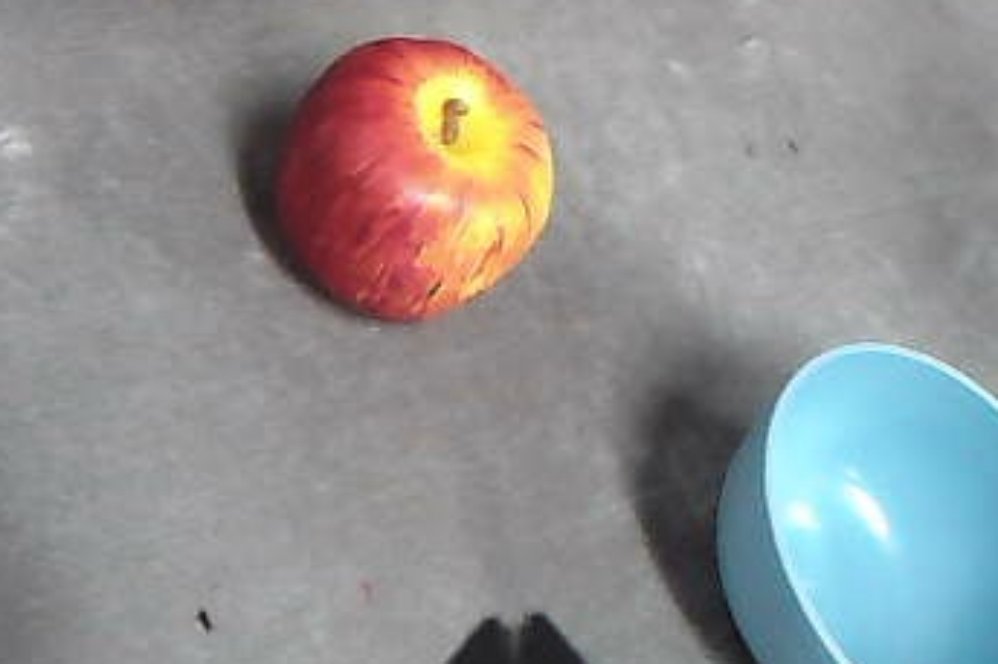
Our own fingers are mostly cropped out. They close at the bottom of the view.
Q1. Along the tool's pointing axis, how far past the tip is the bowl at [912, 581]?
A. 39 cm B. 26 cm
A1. B

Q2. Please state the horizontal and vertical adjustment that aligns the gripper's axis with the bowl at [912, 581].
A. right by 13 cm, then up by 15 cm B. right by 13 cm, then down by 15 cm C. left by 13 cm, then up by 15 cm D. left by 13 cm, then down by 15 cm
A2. B

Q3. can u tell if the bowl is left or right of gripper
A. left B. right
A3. B

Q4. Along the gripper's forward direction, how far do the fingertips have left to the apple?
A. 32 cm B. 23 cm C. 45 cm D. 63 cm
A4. B

